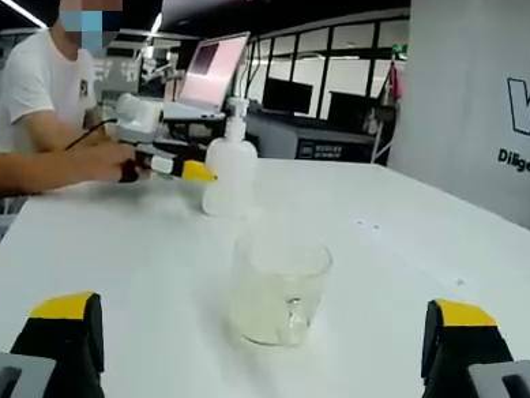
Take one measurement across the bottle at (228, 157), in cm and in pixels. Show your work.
Physical span ≈ 8.0 cm
Edge pixels: (206, 155), (256, 160)
Span in pixels = sqrt((256 - 206)^2 + (160 - 155)^2) = 50 px
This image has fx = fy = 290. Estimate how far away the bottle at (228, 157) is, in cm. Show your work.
Distance = focal length * physical span / span in pixels = 290 * 8.0 / 50 = 46.4 cm
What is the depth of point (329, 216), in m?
0.54
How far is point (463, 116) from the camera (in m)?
2.01
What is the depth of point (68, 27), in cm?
58.4
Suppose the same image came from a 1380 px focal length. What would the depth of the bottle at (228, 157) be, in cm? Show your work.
Distance = focal length * physical span / span in pixels = 1380 * 8.0 / 50 = 220.8 cm
